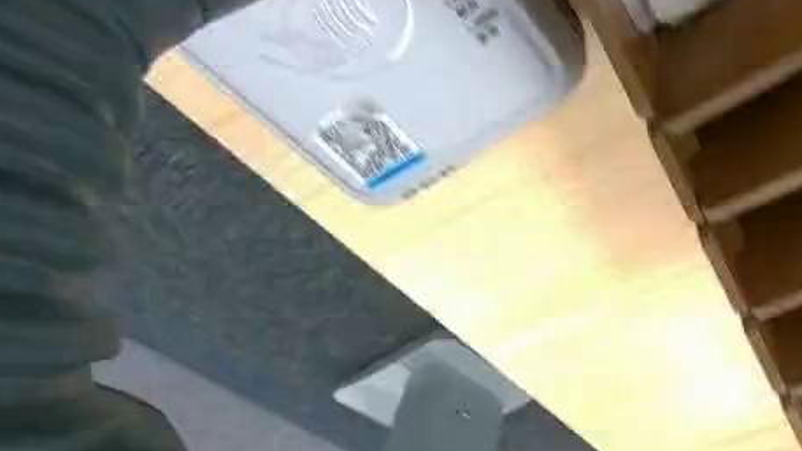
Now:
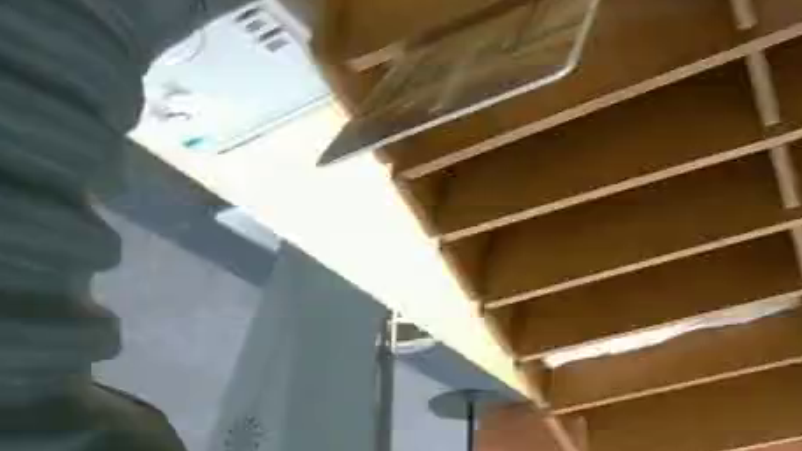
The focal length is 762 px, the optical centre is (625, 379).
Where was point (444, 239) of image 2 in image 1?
[706, 214]
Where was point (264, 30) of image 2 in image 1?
[476, 14]
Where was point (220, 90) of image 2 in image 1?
[419, 101]
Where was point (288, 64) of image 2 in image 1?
[504, 58]
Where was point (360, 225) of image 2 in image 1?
[536, 303]
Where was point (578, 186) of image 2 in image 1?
out of view
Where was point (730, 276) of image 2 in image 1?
out of view
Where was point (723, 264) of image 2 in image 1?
out of view
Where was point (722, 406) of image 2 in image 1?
out of view
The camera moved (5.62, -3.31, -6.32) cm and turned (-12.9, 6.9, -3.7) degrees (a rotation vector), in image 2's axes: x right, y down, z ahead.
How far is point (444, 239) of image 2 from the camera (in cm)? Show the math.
In image 1: (706, 214)
Lens distortion: small
Without the rotation = (706, 214) rotated by (12.9, -6.9, 3.7) degrees = (633, 27)
Shift in y = 27 - 239 = -212 px
Pixels from centre = 27 - 379 = -352 px
Depth = (focal length * move down - pixels from centre * move ahead) / shift = (762 * (-3.31) - (-352) * (-6.32)) / (-212) = (-2522.22 - 2224.64) / (-212) = -4746.86 / (-212) = 22.4 cm
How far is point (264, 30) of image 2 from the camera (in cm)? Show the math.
In image 1: (476, 14)
Lens distortion: small
Without the rotation = (476, 14) rotated by (12.9, -6.9, 3.7) degrees = (381, -259)
Shift in y = -259 - 30 = -289 px
Pixels from centre = -259 - 379 = -638 px
Depth = (focal length * move down - pixels from centre * move ahead) / shift = (762 * (-3.31) - (-638) * (-6.32)) / (-289) = (-2522.22 - 4032.16) / (-289) = -6554.38 / (-289) = 22.7 cm
